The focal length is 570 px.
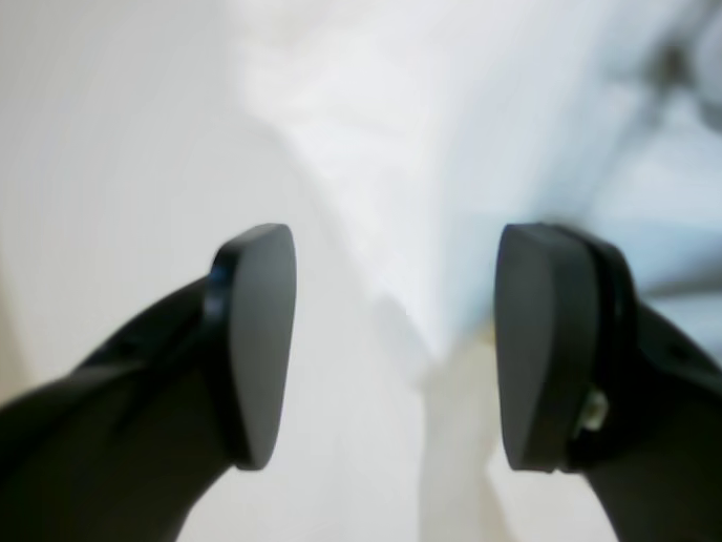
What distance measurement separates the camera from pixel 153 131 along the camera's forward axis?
26.5 centimetres

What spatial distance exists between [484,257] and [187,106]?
0.517ft

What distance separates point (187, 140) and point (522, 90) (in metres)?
0.149

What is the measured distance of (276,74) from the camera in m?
0.221

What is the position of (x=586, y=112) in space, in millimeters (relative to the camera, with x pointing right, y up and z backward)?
(58, 41, -144)

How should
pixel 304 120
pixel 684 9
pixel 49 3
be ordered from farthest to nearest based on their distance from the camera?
pixel 49 3
pixel 304 120
pixel 684 9

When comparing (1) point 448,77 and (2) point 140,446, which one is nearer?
(2) point 140,446

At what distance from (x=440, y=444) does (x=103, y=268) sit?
0.191m

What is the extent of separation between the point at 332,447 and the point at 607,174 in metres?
0.118

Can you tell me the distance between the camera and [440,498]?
0.525 feet

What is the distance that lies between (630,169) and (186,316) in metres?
0.108

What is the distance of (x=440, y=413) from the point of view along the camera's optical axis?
0.162m

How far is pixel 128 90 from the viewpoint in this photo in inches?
11.10

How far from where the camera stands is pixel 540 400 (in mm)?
85

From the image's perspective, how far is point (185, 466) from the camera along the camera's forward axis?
3.31 inches

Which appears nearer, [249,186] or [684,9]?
[684,9]

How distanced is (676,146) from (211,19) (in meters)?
0.197

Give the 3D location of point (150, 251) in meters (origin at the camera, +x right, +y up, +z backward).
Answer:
(-0.090, 0.008, -0.258)

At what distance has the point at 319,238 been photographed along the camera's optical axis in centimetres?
19.8

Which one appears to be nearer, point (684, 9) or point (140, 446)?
point (140, 446)

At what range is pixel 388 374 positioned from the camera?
0.573 feet

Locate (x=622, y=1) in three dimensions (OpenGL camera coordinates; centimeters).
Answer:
(6.7, 6.9, -14.2)

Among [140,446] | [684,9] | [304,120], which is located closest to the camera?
[140,446]
